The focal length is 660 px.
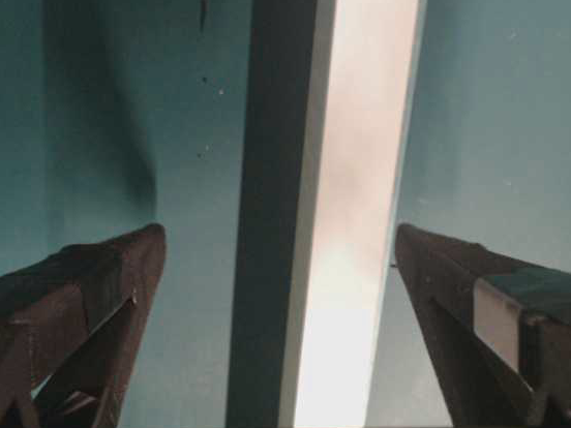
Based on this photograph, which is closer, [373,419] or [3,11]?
[3,11]

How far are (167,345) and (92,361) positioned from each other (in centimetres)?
4.9

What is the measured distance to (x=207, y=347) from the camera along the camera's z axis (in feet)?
0.58

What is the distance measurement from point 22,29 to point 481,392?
0.416 ft

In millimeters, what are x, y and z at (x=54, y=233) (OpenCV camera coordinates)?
(-59, 5, 167)

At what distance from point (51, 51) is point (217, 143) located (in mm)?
44

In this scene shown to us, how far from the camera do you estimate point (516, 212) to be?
0.17m

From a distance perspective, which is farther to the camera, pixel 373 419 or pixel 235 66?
pixel 373 419

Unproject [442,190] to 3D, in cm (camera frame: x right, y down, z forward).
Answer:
(4.0, -0.6, 16.8)

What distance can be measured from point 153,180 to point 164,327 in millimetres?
40

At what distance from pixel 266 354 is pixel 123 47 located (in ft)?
0.28

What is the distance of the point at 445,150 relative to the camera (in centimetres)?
16.5

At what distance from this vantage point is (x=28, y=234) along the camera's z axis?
0.17 meters

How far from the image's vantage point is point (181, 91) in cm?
15.6

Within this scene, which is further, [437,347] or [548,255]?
[548,255]

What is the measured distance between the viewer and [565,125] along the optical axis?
0.16 metres

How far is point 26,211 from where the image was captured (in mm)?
165

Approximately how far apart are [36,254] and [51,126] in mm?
34

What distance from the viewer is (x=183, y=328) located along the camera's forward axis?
6.83 inches

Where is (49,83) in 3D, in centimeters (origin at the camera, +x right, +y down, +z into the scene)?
(-5.6, -3.1, 15.6)

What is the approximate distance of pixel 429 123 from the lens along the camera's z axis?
0.16 meters
